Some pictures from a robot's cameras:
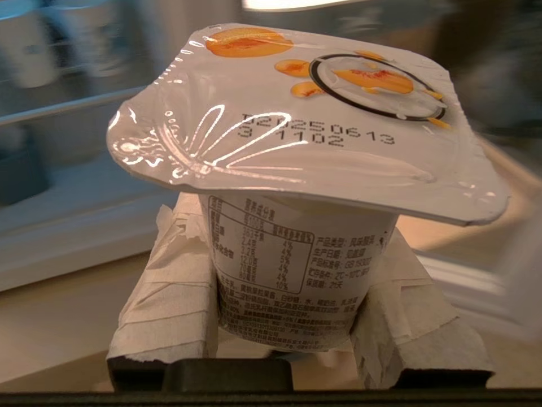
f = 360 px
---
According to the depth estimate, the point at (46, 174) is 20.8 in from the camera.
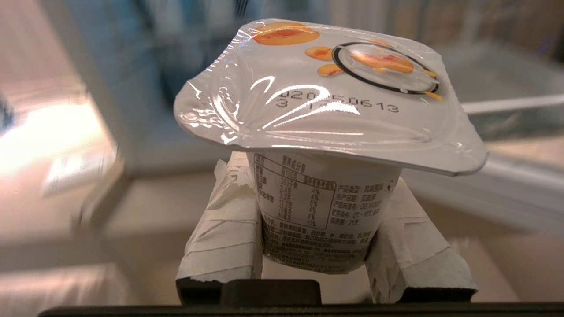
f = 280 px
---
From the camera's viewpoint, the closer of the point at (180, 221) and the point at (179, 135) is the point at (180, 221).
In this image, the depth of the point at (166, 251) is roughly 17.1 in.
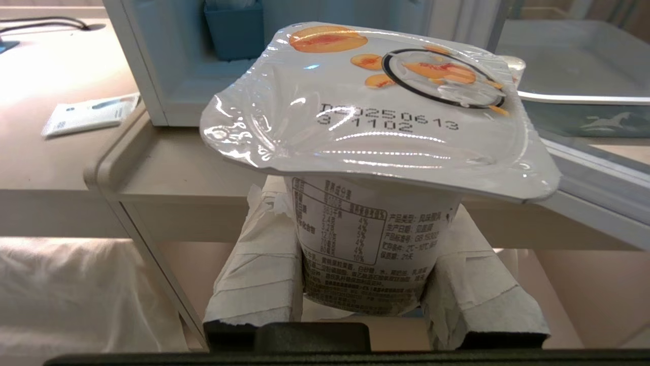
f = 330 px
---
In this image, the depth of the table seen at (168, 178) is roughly 16.0 in.
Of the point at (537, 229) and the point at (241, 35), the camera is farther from the point at (241, 35).
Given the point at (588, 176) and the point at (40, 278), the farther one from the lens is the point at (40, 278).
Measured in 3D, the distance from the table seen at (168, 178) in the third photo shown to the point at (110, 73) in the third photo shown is 14.7 in.
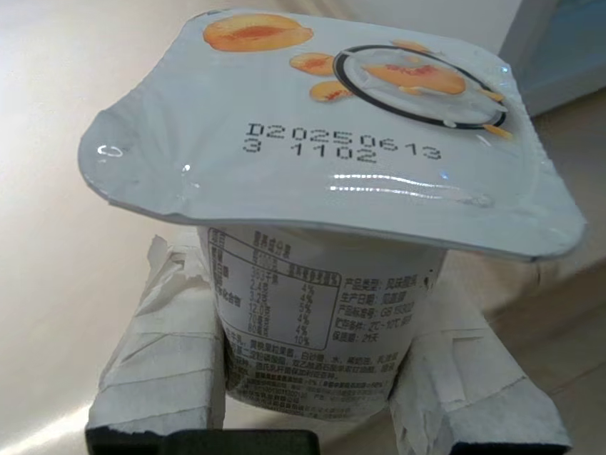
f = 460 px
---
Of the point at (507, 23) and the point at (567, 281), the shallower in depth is the point at (507, 23).
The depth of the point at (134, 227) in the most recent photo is 14.0 in.
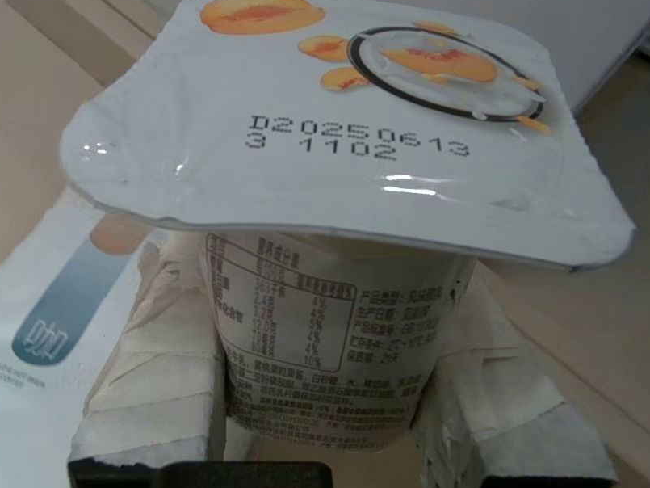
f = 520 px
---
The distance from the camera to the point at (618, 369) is 9.2 in.
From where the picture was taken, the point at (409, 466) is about 6.7 in away.
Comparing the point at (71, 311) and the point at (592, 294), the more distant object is the point at (592, 294).
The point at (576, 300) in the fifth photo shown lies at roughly 9.8 in from the camera.
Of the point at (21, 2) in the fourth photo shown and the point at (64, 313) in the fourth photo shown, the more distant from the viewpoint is the point at (21, 2) in the fourth photo shown.
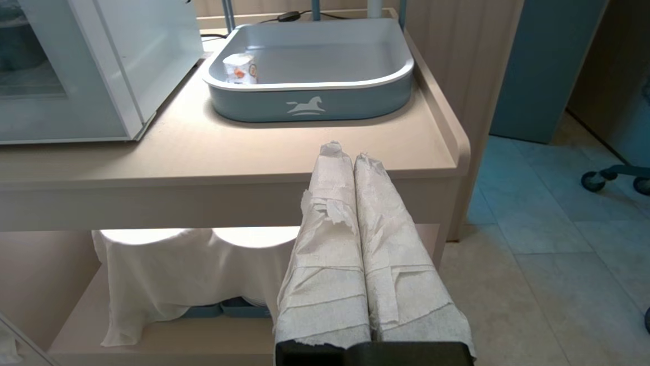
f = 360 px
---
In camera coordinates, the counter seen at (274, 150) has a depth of 19.7 in.
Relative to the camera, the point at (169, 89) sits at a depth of 24.3 in.
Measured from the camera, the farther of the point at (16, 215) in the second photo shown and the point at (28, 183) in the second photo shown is the point at (28, 183) in the second photo shown.
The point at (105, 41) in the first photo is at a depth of 17.3 in.
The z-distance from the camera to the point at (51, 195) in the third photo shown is 15.5 in.
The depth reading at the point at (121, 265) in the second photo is 18.3 in.
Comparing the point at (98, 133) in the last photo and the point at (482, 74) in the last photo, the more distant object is the point at (482, 74) in the last photo.
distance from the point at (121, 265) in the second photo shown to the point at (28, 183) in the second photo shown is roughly 9.9 in
